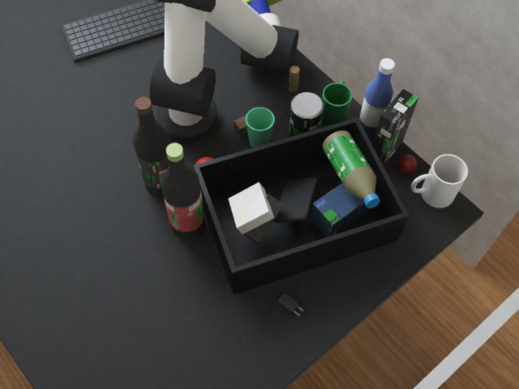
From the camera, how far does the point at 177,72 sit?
141.2cm

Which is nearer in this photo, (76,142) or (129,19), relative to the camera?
(76,142)

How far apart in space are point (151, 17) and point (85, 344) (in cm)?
87.4

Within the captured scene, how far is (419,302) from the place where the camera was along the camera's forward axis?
2.164 m

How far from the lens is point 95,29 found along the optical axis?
1.710 m

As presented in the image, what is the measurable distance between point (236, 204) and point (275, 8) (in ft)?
3.632

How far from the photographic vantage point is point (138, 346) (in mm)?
1321

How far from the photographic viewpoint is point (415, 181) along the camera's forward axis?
1429 mm

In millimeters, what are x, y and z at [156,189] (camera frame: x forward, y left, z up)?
(1455, 227, 12)

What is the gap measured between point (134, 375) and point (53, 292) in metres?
0.251

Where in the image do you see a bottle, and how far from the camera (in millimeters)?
(351, 167), 1362 millimeters

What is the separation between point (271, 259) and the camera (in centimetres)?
128.7

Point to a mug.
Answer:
(336, 97)

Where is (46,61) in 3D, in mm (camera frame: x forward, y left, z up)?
(1677, 543, 338)

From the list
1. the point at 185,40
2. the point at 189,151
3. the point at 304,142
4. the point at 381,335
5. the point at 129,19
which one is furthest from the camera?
the point at 381,335

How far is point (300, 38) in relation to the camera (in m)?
2.232

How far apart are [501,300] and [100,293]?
4.565 ft

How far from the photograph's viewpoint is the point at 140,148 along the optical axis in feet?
4.346

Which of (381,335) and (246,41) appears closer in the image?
(246,41)
